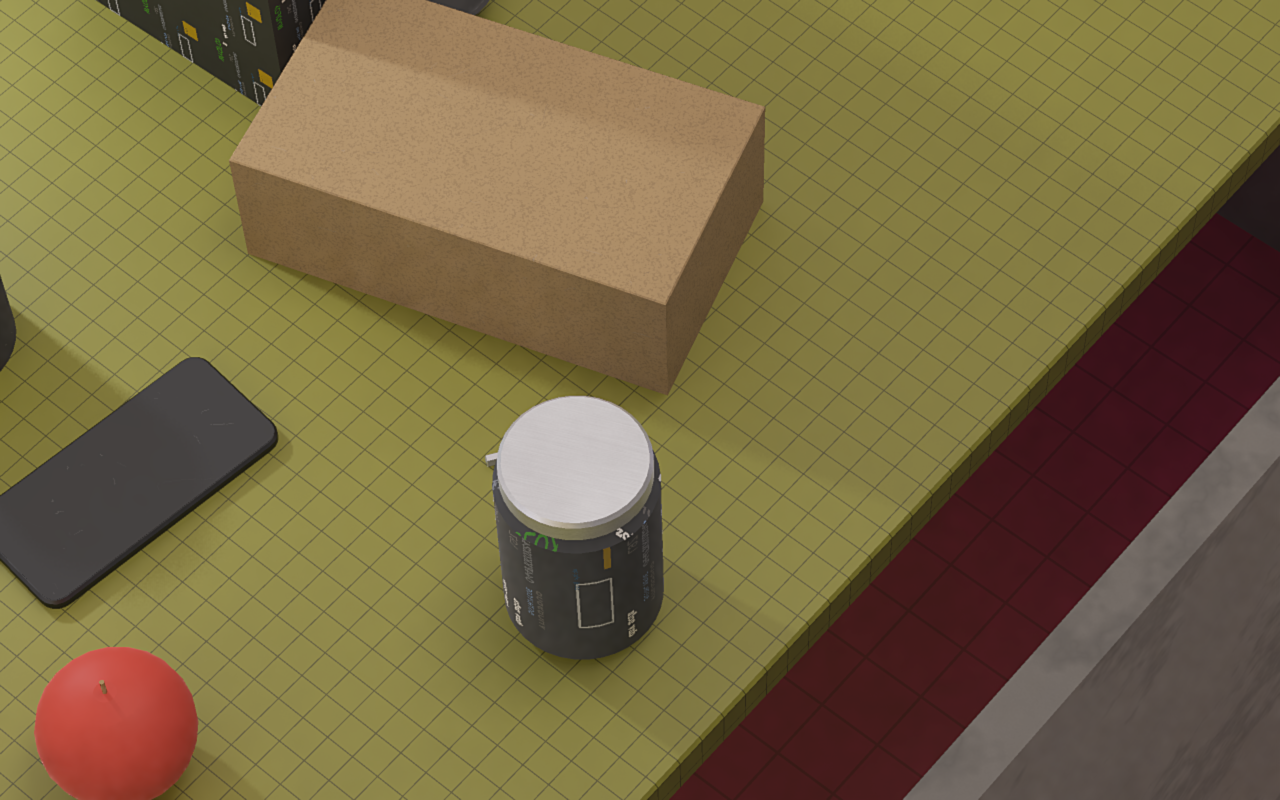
Prompt: How much further from the lens than point x=655, y=726 is point x=831, y=665? (Unit: centimetres) Roughly is fine. Write numbers in words.
Response: seventy-six centimetres

Prompt: How far is the box @ x=503, y=183 from where the picture was taken? (Unit: centimetres) Roughly is fine. Write numbers in words.
Response: one hundred seventy-six centimetres

Prompt: How far does point x=1099, y=164 lie from the point of view of this shot? (Unit: centimetres) Roughly is fine. Write numbers in words.
Response: one hundred eighty-seven centimetres

Prompt: Can you tell how far the jar @ x=579, y=527 is from the camera? (Unit: centimetres) Roughly is fine. Write numbers in words.
Response: one hundred fifty-nine centimetres

Prompt: From where this photo was taken, how far away is the phone @ x=129, y=480? (Unit: centimetres) Roughly is fine. Write numbers in words.
Response: one hundred seventy-six centimetres

Prompt: From the camera, how far is point x=346, y=202? (Unit: centimetres) Roughly is fine. Write numbers in words.
Response: one hundred seventy-six centimetres

